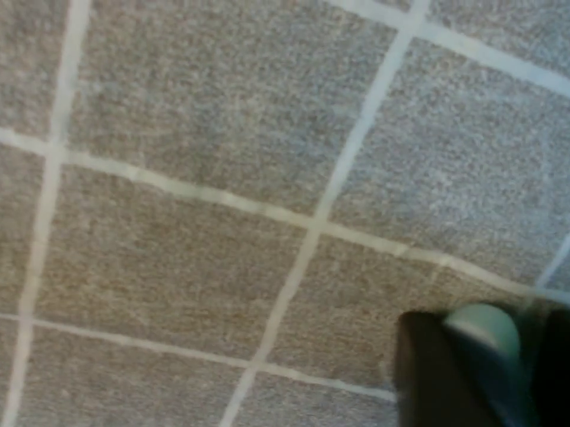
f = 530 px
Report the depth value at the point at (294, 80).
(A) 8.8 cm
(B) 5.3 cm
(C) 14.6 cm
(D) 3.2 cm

A

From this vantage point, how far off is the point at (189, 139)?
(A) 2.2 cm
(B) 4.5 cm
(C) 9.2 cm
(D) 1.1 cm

C

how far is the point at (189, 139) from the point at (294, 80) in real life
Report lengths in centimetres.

2.1 cm

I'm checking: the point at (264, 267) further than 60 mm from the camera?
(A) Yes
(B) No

A

